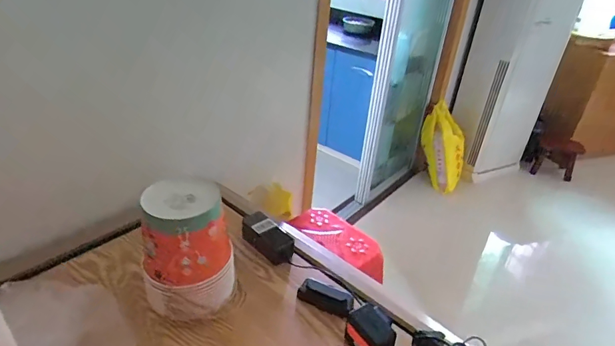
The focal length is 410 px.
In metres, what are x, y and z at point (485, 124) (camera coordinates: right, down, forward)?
(1.042, -0.283, 2.382)

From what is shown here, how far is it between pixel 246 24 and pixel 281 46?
0.138 metres

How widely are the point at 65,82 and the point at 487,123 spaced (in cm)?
213.1

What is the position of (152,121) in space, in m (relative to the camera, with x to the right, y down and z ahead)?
(-0.501, -0.166, 1.313)

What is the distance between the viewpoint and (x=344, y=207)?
7.355 ft

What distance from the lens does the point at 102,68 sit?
1.249 metres

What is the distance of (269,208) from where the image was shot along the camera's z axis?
1431 millimetres

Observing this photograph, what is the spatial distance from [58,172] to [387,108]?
1390 millimetres

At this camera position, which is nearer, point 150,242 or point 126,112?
point 150,242

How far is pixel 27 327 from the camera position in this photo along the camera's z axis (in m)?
0.665

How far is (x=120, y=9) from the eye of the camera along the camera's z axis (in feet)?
4.037

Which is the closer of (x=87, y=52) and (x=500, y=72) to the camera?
(x=87, y=52)

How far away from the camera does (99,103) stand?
127.8 centimetres

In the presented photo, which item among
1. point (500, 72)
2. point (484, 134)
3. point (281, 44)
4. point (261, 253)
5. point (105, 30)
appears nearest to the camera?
point (261, 253)

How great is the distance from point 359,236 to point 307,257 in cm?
36.1

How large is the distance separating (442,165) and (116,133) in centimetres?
180.8

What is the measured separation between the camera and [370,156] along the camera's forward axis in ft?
7.220

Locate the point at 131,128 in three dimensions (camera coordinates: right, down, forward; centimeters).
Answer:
(-57.1, -14.4, 132.1)

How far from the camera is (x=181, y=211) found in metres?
0.654

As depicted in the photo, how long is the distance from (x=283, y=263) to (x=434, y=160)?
1791 millimetres

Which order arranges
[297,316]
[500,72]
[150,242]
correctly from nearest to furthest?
1. [150,242]
2. [297,316]
3. [500,72]

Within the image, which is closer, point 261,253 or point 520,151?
point 261,253

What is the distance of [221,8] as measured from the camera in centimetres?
133.7
